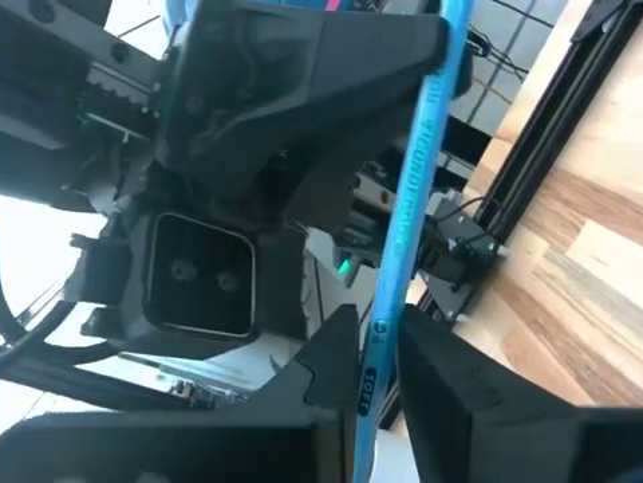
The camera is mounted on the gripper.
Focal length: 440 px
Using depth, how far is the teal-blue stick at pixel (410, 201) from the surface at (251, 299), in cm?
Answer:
8.0 centimetres
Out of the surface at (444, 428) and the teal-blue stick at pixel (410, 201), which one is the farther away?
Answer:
The teal-blue stick at pixel (410, 201)
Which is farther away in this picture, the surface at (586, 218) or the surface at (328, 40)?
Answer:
The surface at (586, 218)
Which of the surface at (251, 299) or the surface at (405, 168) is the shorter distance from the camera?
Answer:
The surface at (405, 168)
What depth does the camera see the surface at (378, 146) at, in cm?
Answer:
14.8 centimetres
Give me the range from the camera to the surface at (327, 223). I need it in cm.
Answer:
19.3 centimetres
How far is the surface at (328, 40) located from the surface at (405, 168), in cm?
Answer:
4.5 centimetres
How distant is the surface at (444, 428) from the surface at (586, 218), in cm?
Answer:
46.2 centimetres
